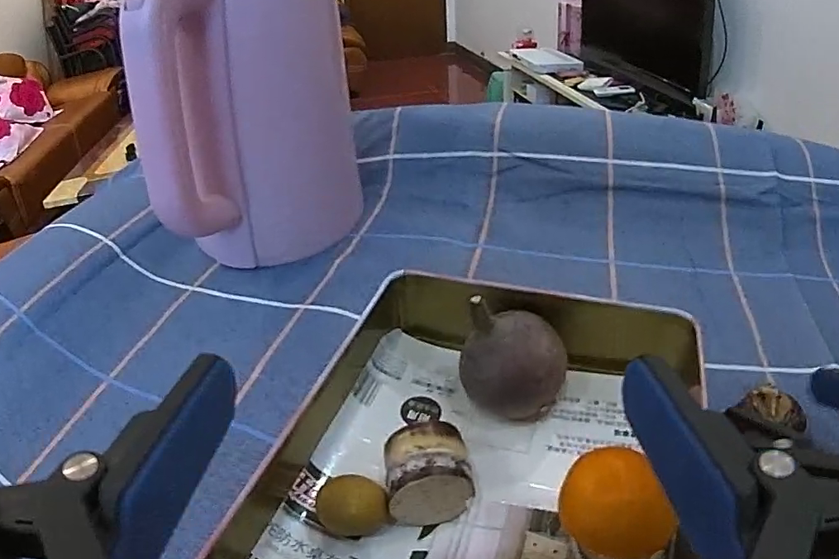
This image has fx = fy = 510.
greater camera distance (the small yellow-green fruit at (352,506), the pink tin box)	The pink tin box
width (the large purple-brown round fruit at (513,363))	5 cm
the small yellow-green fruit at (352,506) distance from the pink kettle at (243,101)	23 cm
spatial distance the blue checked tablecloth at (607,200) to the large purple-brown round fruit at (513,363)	20 cm
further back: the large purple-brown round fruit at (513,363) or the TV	The TV
